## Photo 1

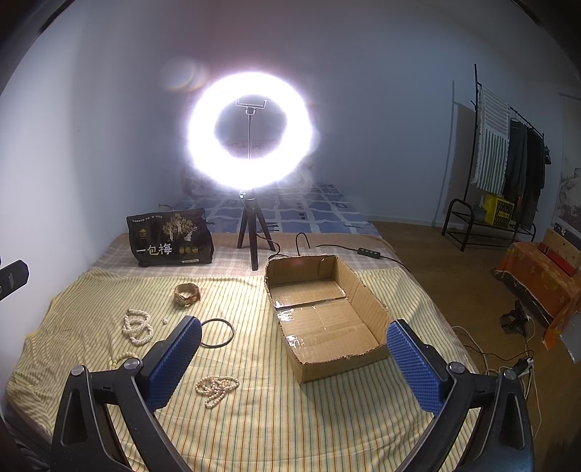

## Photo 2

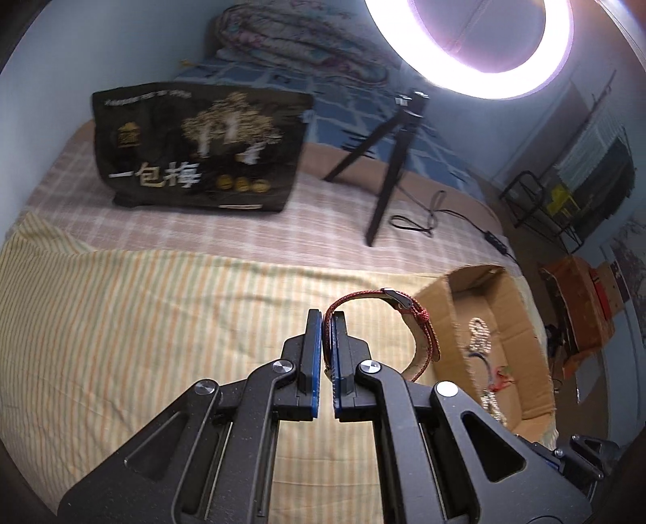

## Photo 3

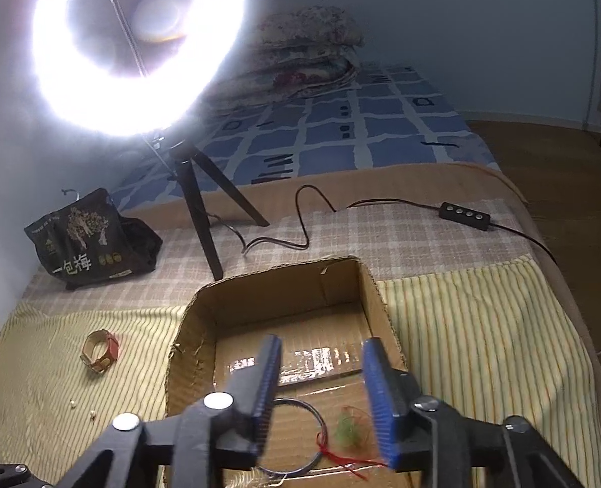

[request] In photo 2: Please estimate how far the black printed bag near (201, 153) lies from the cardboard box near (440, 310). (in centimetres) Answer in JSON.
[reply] {"answer_cm": 29.1}
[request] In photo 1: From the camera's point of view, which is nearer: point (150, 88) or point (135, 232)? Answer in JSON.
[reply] {"answer": "point (135, 232)"}
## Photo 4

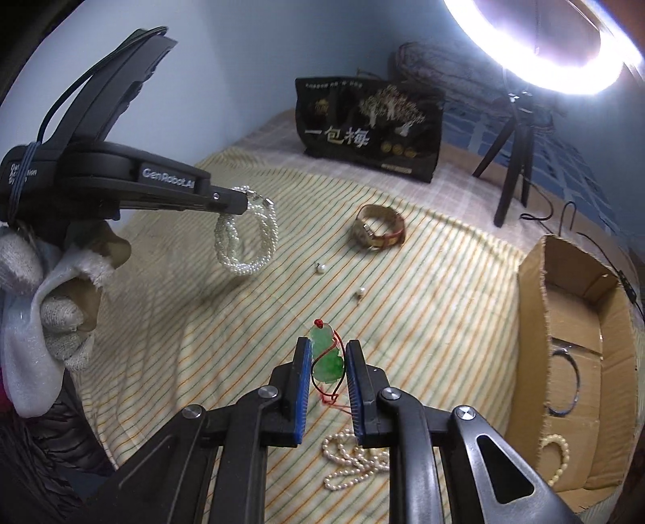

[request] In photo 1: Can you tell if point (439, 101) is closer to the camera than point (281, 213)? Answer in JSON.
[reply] {"answer": false}
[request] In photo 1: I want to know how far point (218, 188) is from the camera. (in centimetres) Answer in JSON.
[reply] {"answer_cm": 123.8}
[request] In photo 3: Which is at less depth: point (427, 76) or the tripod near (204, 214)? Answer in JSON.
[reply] {"answer": "tripod near (204, 214)"}
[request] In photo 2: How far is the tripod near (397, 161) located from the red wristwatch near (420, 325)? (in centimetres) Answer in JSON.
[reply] {"answer_cm": 22.2}
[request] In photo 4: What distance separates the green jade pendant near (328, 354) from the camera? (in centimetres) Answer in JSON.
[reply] {"answer_cm": 11.5}
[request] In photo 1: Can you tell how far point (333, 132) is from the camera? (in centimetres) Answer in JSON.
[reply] {"answer_cm": 158.1}
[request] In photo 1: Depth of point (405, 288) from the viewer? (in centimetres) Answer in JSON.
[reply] {"answer_cm": 49.0}
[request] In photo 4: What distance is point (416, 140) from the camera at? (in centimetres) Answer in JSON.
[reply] {"answer_cm": 29.7}
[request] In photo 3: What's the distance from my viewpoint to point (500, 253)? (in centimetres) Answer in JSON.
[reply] {"answer_cm": 30.9}
